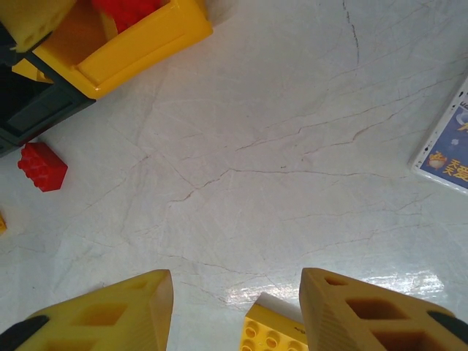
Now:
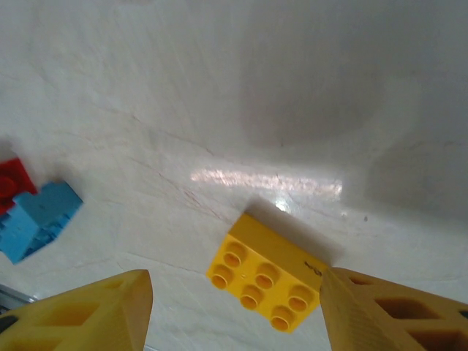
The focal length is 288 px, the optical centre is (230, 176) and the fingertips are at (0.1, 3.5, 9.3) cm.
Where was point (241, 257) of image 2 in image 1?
[255, 330]
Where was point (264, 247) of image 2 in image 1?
[268, 321]
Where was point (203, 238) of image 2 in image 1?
[234, 327]
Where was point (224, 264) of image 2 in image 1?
[247, 337]
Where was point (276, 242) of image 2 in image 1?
[275, 317]
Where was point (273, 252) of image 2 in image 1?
[274, 323]
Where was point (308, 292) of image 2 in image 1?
[298, 345]
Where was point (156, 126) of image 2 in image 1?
[195, 260]
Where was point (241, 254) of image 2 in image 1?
[255, 327]
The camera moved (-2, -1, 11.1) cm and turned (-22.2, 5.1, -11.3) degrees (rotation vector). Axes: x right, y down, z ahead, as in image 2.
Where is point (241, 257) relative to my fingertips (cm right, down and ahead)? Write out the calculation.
Same point in image 1: (255, 330)
Lens distortion: small
Without the rotation = (255, 330) rotated by (22.2, -5.1, 11.3) degrees = (211, 206)
Disparity in y = 206 - 257 = -51 px
Pixels from centre = 206 - 176 = 30 px
Depth = (focal length × move down - pixels from centre × move ahead) / disparity = (288 × (-1) - 30 × 11.1) / (-51) = (-288 - 333) / (-51) = -621 / (-51) = 12.2 cm
Right of the camera = (x - centre x) × depth / focal length = (241 - 230) × 12.2 / 288 = 0.5 cm
Down from the camera = (y - centre y) × depth / focal length = (257 - 176) × 12.2 / 288 = 3.4 cm
Offset = (right, down, depth) - fingertips = (0.5, 3.4, 12.2) - (0.1, 3.5, 9.3) = (0.4, -0.1, 2.9) cm
Is that point where the fingertips would close? no
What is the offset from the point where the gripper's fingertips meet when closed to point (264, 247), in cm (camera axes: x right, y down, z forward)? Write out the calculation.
Same point in image 1: (268, 321)
Lens distortion: small
Without the rotation = (268, 321) rotated by (22.2, -5.1, 11.3) degrees = (224, 201)
Disparity in y = 201 - 247 = -46 px
Pixels from centre = 201 - 176 = 25 px
Depth = (focal length × move down - pixels from centre × move ahead) / disparity = (288 × (-1) - 25 × 11.1) / (-46) = (-288 - 277.5) / (-46) = -565.5 / (-46) = 12.3 cm
Right of the camera = (x - centre x) × depth / focal length = (264 - 230) × 12.3 / 288 = 1.5 cm
Down from the camera = (y - centre y) × depth / focal length = (247 - 176) × 12.3 / 288 = 3.0 cm
Offset = (right, down, depth) - fingertips = (1.5, 3.0, 12.3) - (0.1, 3.5, 9.3) = (1.4, -0.5, 3.0) cm
Is that point where the fingertips would close? no
